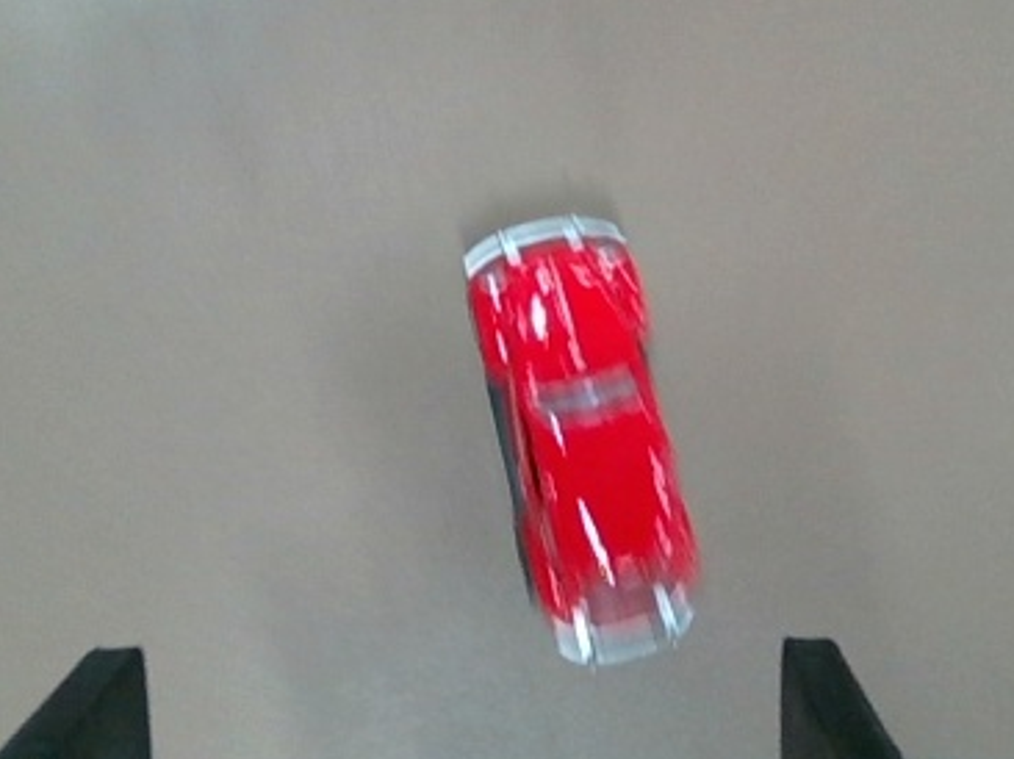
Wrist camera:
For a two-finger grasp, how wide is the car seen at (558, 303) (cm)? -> 4.2 centimetres
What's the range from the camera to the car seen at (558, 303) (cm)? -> 27.4 centimetres
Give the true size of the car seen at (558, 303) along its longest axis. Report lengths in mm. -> 125 millimetres
